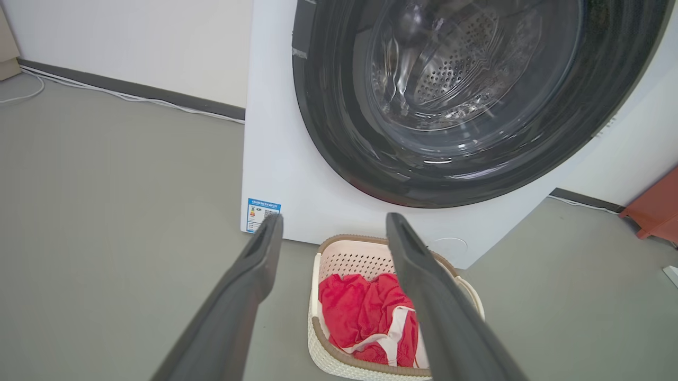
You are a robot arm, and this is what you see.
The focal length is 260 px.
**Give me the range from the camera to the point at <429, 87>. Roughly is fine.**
0.45m

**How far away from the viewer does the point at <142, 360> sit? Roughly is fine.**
0.42m

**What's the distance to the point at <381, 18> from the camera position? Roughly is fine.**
0.34m

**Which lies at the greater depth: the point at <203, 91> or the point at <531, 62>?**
The point at <203, 91>

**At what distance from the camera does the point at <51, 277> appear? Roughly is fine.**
0.46m

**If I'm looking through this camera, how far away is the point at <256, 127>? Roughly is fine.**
0.46m

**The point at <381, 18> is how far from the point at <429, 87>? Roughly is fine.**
0.15m

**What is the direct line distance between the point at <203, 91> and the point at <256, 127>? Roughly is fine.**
0.60m

